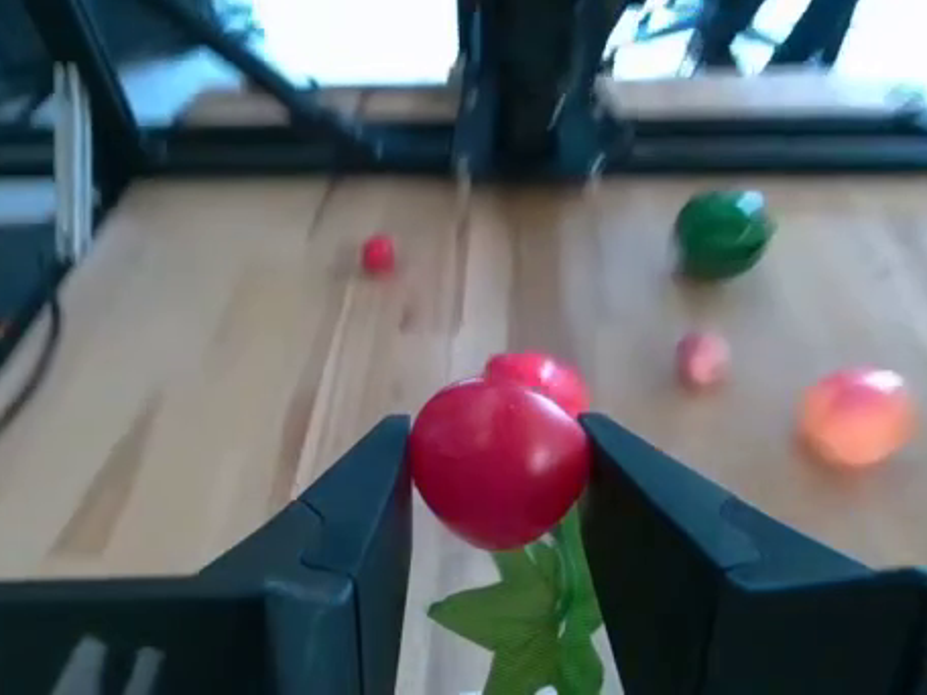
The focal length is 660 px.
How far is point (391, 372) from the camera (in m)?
0.430
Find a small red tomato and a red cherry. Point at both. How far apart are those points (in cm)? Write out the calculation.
Small red tomato: at (497, 441), depth ≈ 9.0 cm
Red cherry: at (379, 246), depth ≈ 49.2 cm
Gap across the image ≈ 9.5 cm
Depth gap = 49.2 - 9.0 = 40.2 cm
Straight-line distance = √(gap across the image² + depth gap²) = √(9.5² + 40.2²) = 41.3 cm
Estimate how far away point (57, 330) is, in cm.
48.0
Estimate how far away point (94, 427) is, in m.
0.413
